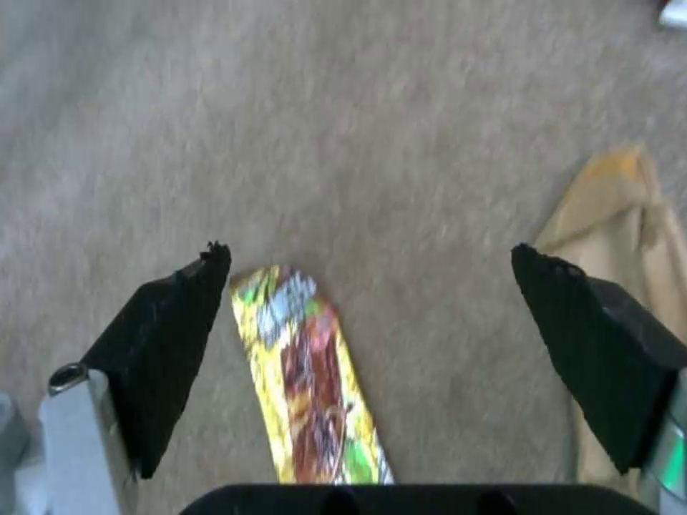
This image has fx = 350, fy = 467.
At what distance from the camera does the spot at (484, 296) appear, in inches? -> 10 inches
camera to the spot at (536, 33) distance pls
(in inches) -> 12 inches
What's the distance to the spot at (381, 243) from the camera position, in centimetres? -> 28 centimetres
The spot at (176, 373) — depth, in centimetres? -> 9 centimetres
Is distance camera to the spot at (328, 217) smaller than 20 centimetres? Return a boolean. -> false
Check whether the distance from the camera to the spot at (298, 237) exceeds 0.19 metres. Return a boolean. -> true
